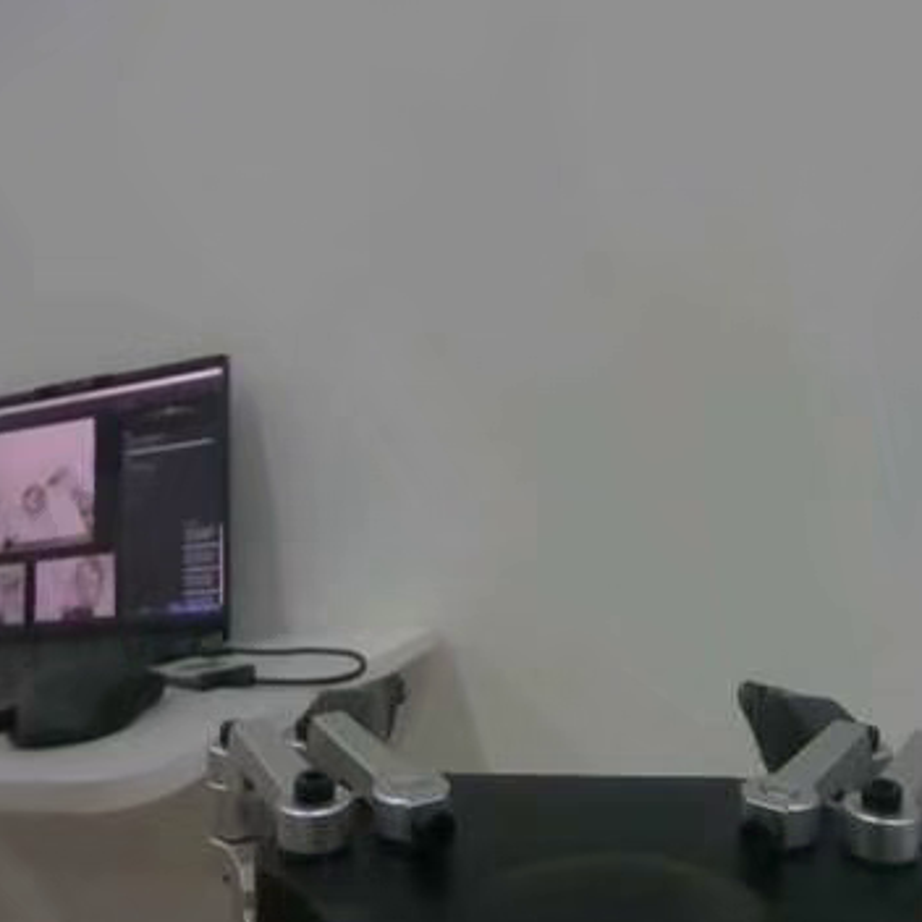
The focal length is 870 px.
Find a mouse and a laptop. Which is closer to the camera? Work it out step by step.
Mouse: pixel (85, 700), depth ≈ 47.2 cm
Laptop: pixel (79, 580), depth ≈ 76.3 cm
Compare the depths: 47.2 < 76.3
Answer: mouse
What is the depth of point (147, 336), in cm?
79.7
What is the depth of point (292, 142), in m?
0.759
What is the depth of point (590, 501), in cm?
67.3
